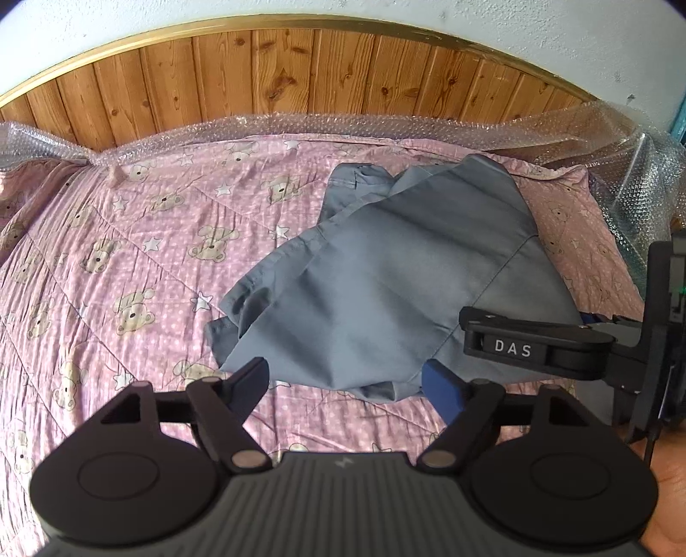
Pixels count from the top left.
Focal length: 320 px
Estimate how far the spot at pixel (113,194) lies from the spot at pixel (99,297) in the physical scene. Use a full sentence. The distance separating the spot at pixel (99,297) and the spot at pixel (113,194) is roughly 19.2 centimeters.
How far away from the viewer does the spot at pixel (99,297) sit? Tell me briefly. The depth of the spot at pixel (99,297) is 31.6 centimeters.
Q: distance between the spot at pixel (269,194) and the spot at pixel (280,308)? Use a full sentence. The straight-line distance between the spot at pixel (269,194) and the spot at pixel (280,308) is 22.2 centimeters.
